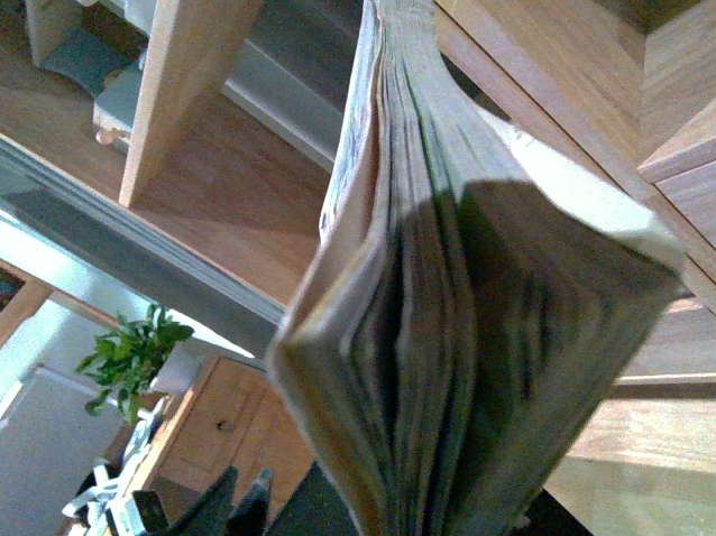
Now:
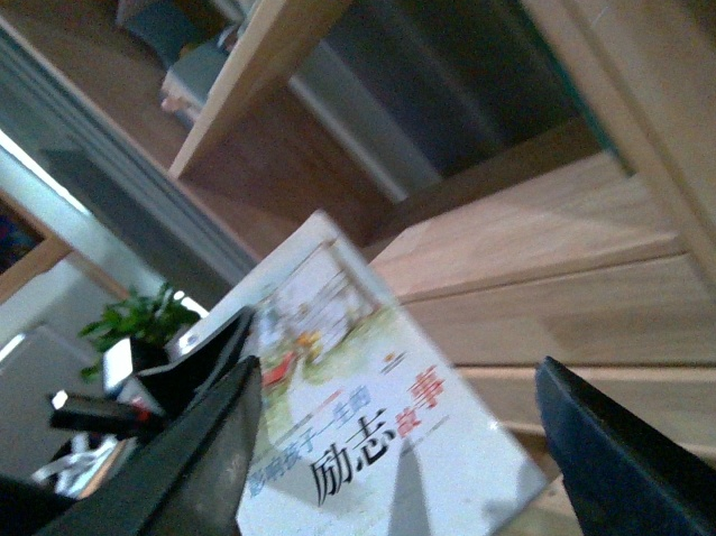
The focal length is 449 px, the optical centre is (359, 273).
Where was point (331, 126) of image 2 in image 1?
[275, 125]
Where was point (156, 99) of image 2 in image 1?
[91, 133]
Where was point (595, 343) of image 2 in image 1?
hidden
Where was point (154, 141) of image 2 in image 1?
[98, 176]
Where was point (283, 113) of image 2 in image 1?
[224, 122]
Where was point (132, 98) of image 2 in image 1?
[67, 136]
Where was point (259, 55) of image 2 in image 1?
[170, 79]
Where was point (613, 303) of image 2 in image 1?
hidden
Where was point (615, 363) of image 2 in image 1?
hidden
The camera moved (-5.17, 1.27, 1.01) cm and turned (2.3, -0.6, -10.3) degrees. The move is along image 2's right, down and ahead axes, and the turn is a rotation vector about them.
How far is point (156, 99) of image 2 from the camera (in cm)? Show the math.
Match in image 1: (91, 133)
Lens distortion: small
Without the rotation = (91, 133) rotated by (-2.3, 0.6, 10.3) degrees = (128, 109)
Shift in x = 128 − 156 = -28 px
Pixels from centre = 128 − 359 = -231 px
Depth = (focal length × move right − pixels from centre × move ahead) ÷ shift = (449 × (-5.17) − (-231) × 1.01) ÷ (-28) = (-2321.33 − (-233.31)) ÷ (-28) = -2088.02 ÷ (-28) = 74.6 cm
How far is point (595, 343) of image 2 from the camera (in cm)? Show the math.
Match in image 1: hidden, so can't triangulate
Depth ≈ 48.1 cm
